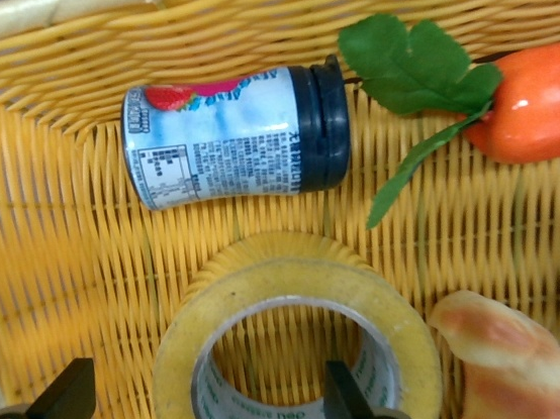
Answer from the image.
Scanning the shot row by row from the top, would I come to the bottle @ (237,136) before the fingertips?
yes
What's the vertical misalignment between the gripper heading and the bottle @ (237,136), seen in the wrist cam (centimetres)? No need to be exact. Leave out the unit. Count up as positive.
9
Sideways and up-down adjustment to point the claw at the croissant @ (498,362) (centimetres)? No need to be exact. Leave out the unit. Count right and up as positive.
12, 0
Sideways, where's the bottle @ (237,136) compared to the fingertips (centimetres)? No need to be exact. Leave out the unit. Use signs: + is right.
1
